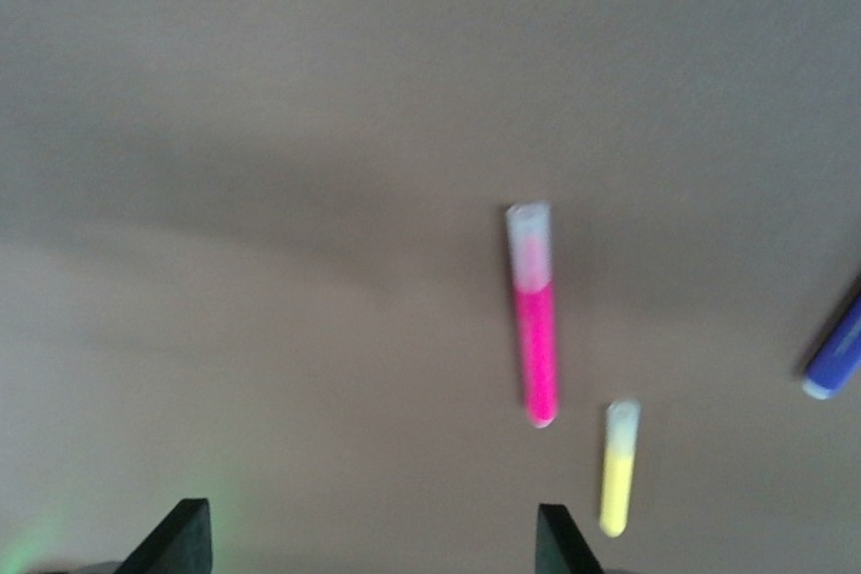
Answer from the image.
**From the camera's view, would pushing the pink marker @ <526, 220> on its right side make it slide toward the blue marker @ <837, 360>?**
no

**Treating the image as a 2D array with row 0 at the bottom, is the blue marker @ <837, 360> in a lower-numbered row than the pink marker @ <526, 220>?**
yes

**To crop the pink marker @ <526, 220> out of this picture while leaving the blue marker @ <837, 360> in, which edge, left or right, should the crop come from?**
left

